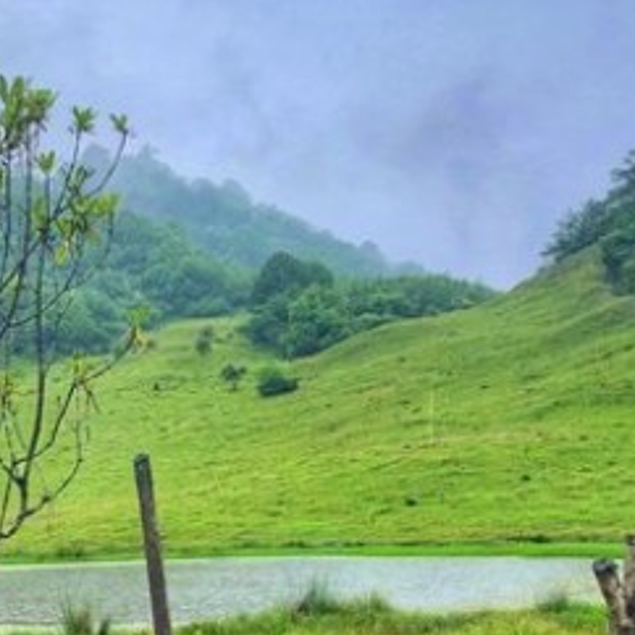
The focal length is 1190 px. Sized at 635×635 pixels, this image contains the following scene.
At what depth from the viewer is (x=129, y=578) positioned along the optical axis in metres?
37.6

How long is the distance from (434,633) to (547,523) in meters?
23.4

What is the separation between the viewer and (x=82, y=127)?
14.3 metres

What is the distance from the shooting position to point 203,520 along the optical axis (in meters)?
52.5

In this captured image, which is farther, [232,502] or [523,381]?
[523,381]

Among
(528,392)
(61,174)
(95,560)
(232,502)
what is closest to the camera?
(61,174)

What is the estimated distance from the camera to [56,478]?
235ft

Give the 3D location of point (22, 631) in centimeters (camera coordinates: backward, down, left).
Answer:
(-2449, 667, 627)

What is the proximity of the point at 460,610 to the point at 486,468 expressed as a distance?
31.9m

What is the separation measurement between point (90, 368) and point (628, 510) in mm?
33718

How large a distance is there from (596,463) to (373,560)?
21.1 metres

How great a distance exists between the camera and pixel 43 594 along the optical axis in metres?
34.0

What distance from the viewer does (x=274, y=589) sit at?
3327cm

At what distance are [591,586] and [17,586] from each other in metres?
17.2

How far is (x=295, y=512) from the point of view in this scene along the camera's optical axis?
53315 mm

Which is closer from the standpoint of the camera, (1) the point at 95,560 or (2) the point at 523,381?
(1) the point at 95,560

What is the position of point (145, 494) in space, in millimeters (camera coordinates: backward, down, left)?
(-17254, 2604, 2523)

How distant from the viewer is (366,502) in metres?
54.2

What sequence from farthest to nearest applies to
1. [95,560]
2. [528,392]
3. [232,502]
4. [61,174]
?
[528,392] > [232,502] > [95,560] > [61,174]

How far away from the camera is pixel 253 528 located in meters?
49.7

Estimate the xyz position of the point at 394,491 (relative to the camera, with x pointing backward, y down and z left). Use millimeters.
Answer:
(-55670, 8139, -3541)

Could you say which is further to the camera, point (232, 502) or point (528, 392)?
point (528, 392)

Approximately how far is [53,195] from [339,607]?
499 inches
